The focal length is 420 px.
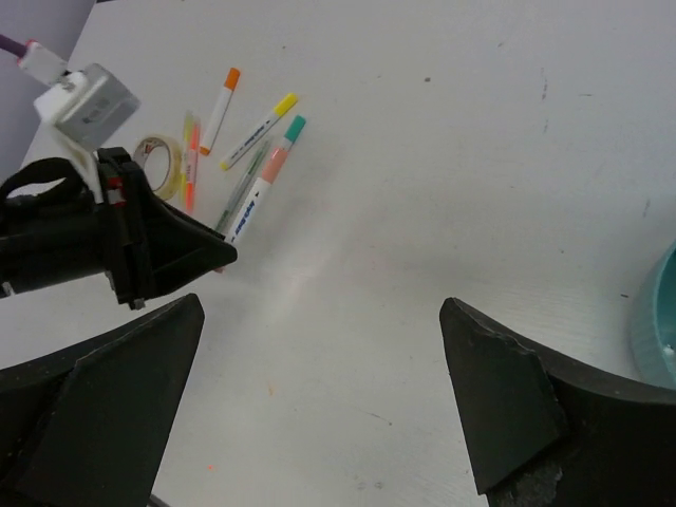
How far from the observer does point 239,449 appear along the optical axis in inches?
15.44

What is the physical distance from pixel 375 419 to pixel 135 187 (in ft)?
0.841

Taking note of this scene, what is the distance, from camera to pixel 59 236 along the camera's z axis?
0.257m

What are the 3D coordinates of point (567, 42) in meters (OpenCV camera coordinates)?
(0.205, -0.194, 0.366)

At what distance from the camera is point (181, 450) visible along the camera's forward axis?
0.419 meters

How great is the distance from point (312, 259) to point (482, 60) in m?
0.254

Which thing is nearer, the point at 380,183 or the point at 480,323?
the point at 480,323

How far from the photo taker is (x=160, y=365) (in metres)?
0.115

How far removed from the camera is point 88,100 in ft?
0.730

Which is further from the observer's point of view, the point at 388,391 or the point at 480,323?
the point at 388,391

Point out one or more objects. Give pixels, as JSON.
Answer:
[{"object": "cup", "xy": [657, 317]}]

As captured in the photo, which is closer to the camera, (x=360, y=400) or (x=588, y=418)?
(x=588, y=418)

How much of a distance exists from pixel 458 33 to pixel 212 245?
32.4 centimetres

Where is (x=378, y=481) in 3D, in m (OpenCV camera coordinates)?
(0.033, 0.179, 0.332)

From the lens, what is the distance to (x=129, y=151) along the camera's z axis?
0.598 meters

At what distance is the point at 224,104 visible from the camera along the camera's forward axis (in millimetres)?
533

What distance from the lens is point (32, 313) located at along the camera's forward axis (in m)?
0.593

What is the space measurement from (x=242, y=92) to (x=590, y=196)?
0.416 meters
